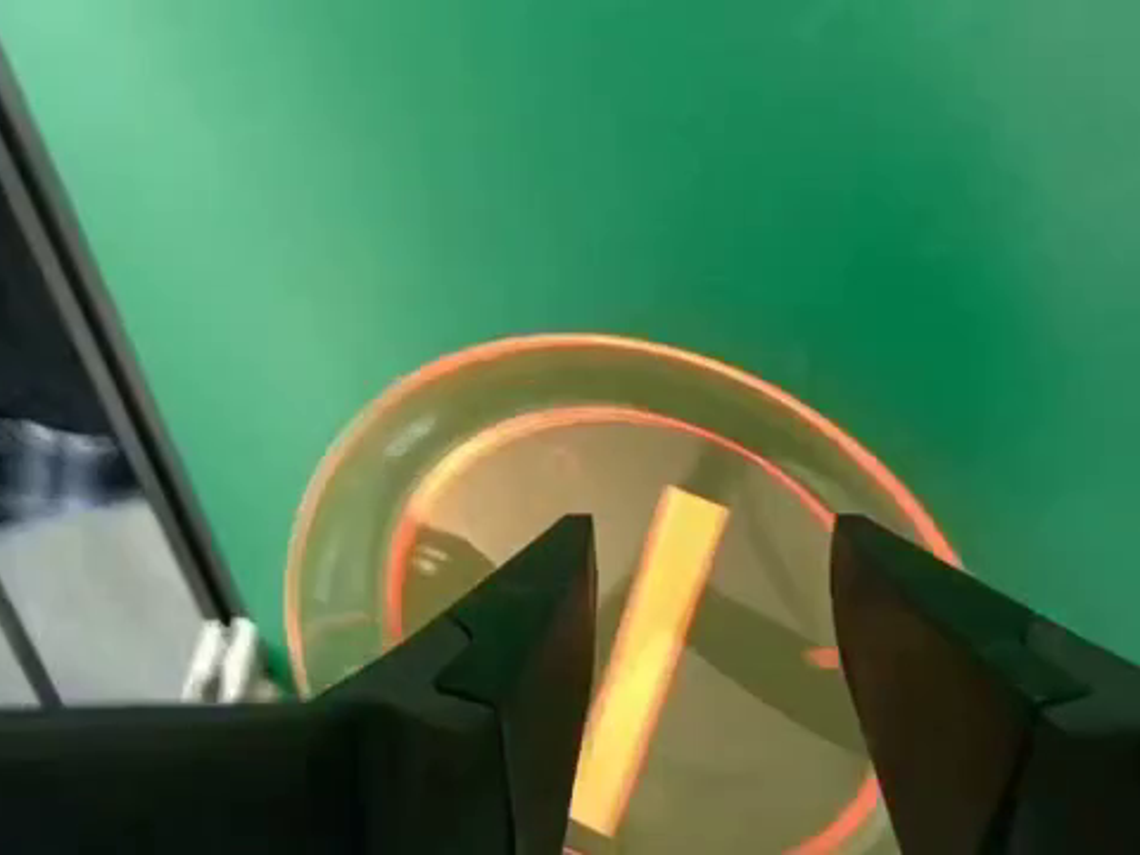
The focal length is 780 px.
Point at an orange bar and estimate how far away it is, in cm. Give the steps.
Pixel: (649, 621)
Edge pixels: (612, 659), (675, 680)
Apparent span = √((675 − 612)² + (680 − 659)²) = 66 px
Actual span ≈ 1.5 cm
Depth = focal length × actual span ÷ apparent span = 780 × 1.5 ÷ 66 = 17.7 cm
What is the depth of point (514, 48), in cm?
14.5
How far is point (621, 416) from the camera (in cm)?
16.1
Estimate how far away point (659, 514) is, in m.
0.16
